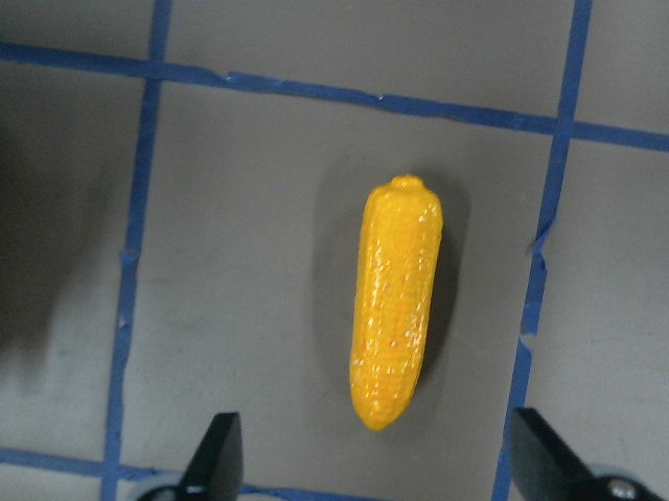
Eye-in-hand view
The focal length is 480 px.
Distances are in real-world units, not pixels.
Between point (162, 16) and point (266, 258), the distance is fifteen centimetres.
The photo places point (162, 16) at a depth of twenty-seven centimetres.
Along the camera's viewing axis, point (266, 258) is twenty-eight centimetres out.
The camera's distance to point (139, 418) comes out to twenty-nine centimetres.
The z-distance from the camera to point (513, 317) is twenty-eight centimetres.
